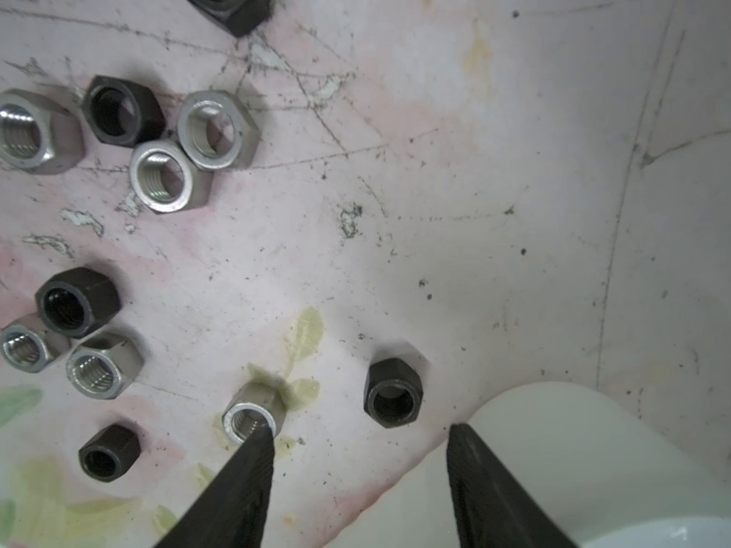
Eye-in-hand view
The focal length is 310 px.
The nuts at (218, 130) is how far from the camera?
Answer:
11.3 centimetres
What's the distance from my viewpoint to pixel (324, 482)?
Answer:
15.7 centimetres
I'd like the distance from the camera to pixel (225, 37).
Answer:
10.6 centimetres
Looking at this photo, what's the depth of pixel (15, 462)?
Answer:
15.4 centimetres
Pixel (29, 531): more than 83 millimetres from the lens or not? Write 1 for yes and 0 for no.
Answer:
1
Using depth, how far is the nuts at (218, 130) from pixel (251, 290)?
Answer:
5.9 centimetres
